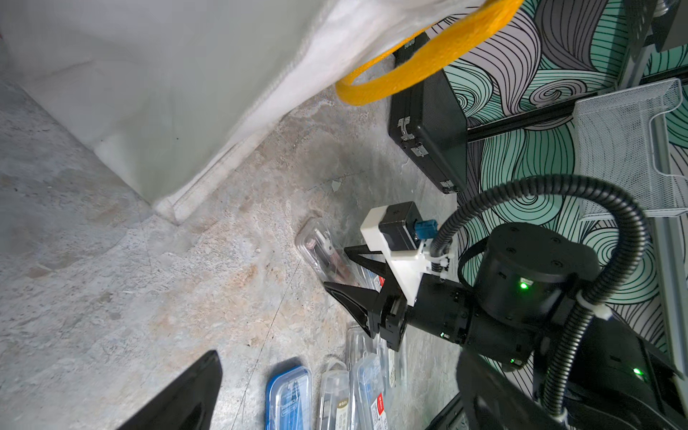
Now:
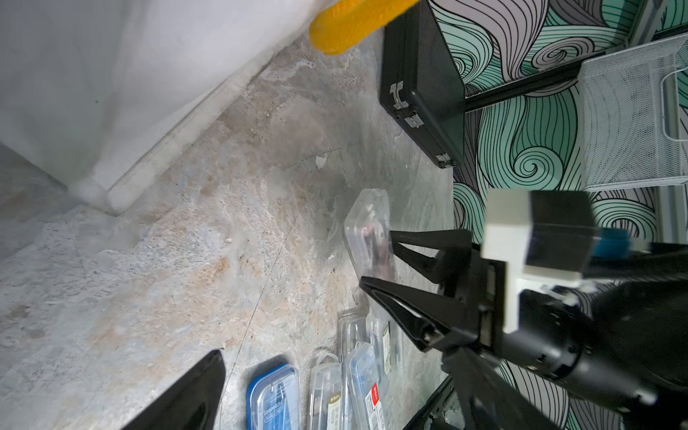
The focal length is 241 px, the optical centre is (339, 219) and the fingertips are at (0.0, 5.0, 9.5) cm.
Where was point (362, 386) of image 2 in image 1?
[368, 394]
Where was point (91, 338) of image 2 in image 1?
[152, 324]
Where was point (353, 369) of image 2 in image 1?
[360, 377]
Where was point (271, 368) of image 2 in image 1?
[288, 368]
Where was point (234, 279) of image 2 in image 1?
[261, 284]
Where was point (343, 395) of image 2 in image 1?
[350, 403]
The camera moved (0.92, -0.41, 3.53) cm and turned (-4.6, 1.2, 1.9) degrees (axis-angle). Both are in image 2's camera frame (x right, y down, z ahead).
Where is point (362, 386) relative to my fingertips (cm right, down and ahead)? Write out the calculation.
In image 1: (368, 394)
Lens distortion: small
Without the rotation = (368, 394) rotated by (4.6, -1.2, -1.9) degrees = (367, 365)
Disparity in y = 365 - 386 = -21 px
Pixels from centre = 365 - 219 = 146 px
Depth = (focal length * move down - pixels from centre * move ahead) / disparity = (241 * (-0.41) - 146 * 3.53) / (-21) = (-98.81 - 515.38) / (-21) = -614.19 / (-21) = 29.2 cm
Right of the camera ≈ 2.8 cm
Down from the camera ≈ 18.8 cm
Offset = (right, down, depth) - fingertips = (2.8, 18.8, 29.2) - (0.0, 5.0, 9.5) = (2.8, 13.8, 19.7) cm
Between the fingers? no
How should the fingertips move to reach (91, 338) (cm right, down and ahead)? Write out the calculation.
In image 1: (152, 324)
Lens distortion: small
Without the rotation = (152, 324) rotated by (4.6, -1.2, -1.9) degrees = (153, 309)
Disparity in x = 153 - 91 = 62 px
Pixels from centre = 153 - 339 = -186 px
Depth = (focal length * move right - pixels from centre * move ahead) / disparity = (241 * 0.92 - (-186) * 3.53) / 62 = (221.72 - (-656.58)) / 62 = 878.3 / 62 = 14.2 cm
Right of the camera ≈ -14.7 cm
Down from the camera ≈ 6.5 cm
Offset = (right, down, depth) - fingertips = (-14.7, 6.5, 14.2) - (0.0, 5.0, 9.5) = (-14.7, 1.5, 4.7) cm
Between the fingers? no
